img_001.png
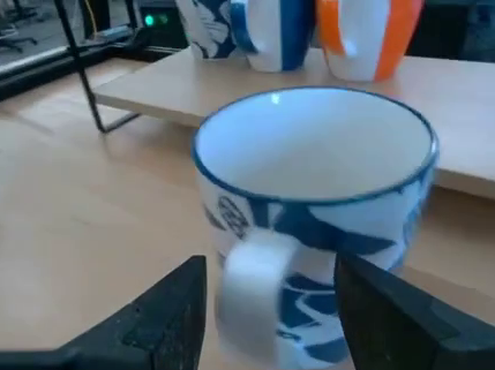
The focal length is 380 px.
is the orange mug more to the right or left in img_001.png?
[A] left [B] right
[B] right
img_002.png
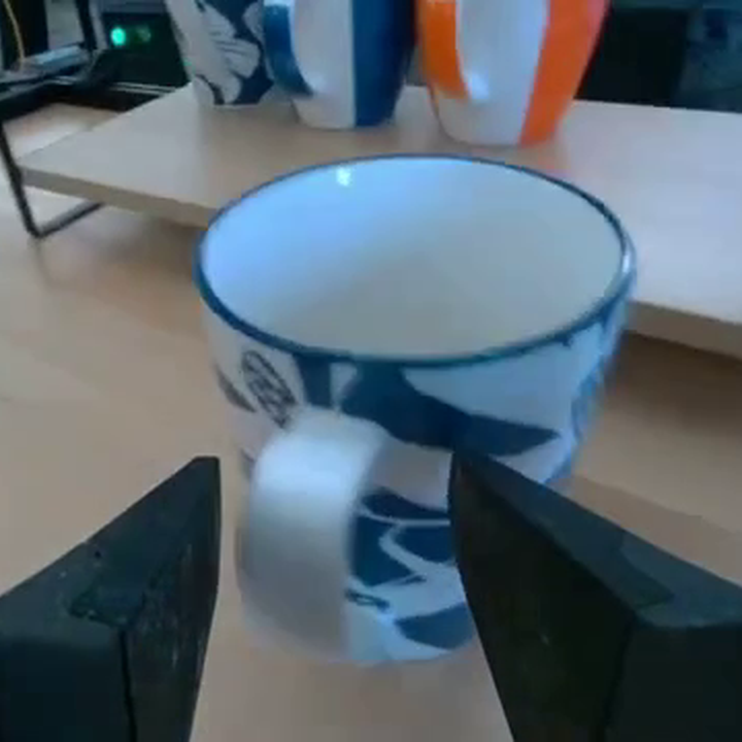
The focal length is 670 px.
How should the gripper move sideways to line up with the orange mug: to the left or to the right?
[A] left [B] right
[B] right
